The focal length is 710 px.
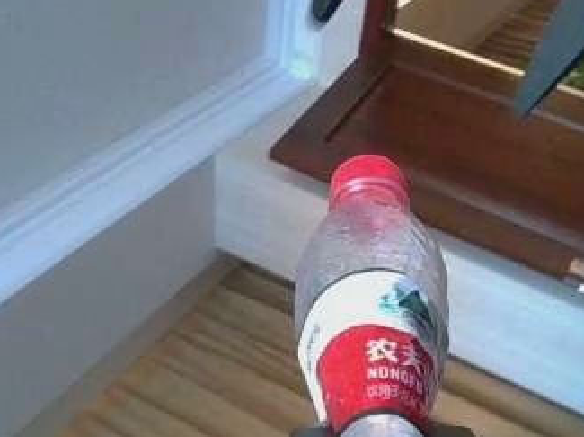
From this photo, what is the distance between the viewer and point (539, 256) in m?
1.968

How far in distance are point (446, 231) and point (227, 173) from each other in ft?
2.648

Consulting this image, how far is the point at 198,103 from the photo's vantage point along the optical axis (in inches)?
100.70

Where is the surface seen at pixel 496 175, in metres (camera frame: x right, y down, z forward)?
(0.633, -0.133, 2.164)

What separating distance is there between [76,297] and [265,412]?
0.799m

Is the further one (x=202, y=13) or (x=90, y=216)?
(x=202, y=13)

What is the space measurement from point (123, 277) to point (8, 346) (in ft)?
1.478

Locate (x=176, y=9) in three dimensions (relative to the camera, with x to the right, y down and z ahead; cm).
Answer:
(-35.1, -64.2, 228.7)

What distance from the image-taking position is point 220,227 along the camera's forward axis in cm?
263.6

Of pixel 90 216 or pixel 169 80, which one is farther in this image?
pixel 169 80

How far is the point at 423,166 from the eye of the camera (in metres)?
2.217

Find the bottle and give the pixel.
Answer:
(371, 321)

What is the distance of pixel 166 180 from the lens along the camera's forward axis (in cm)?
223.7

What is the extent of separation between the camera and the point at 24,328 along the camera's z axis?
1957mm

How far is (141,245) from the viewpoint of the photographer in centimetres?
230.1

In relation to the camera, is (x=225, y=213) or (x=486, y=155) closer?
(x=486, y=155)

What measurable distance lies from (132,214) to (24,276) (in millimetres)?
412

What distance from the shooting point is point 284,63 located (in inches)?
113.50
